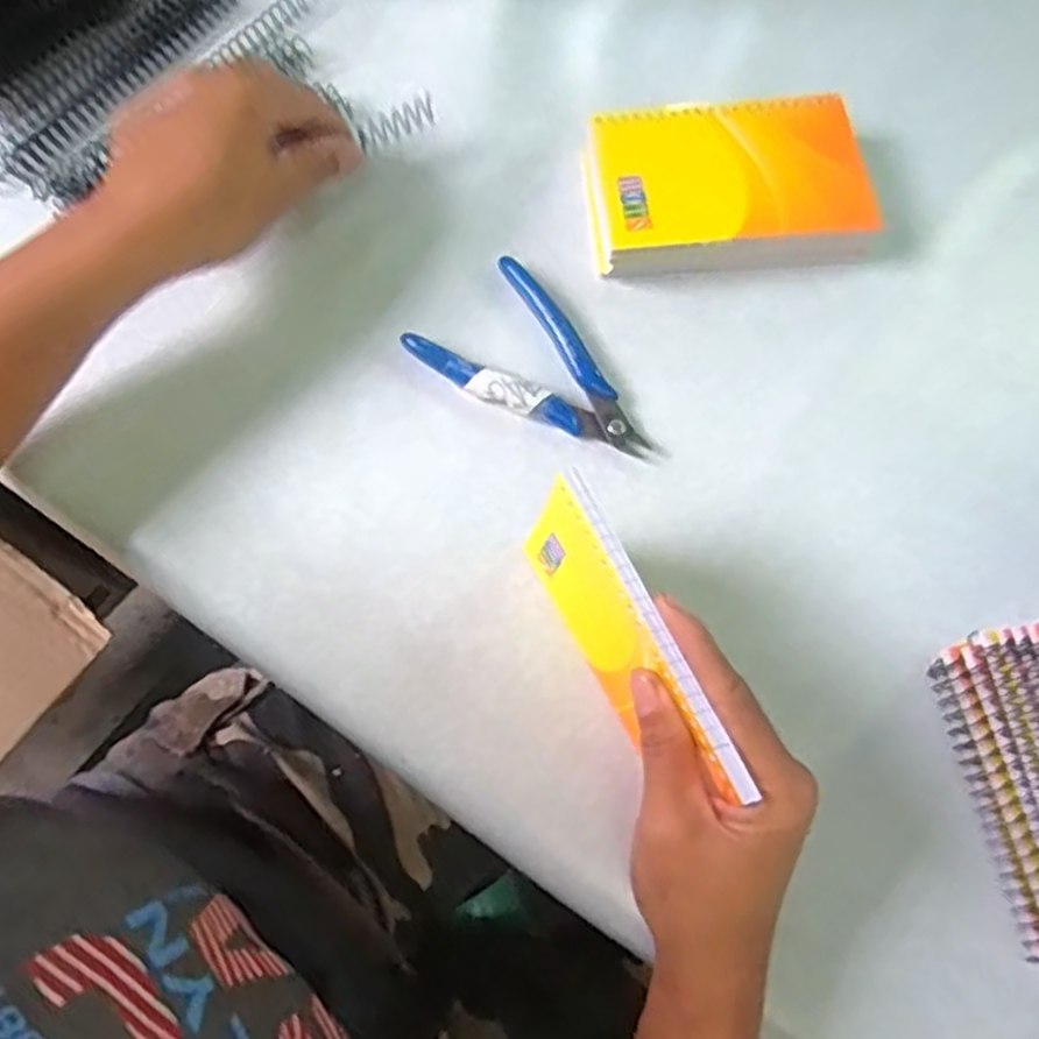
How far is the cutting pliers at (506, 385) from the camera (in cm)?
39.5
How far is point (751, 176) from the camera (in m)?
0.40
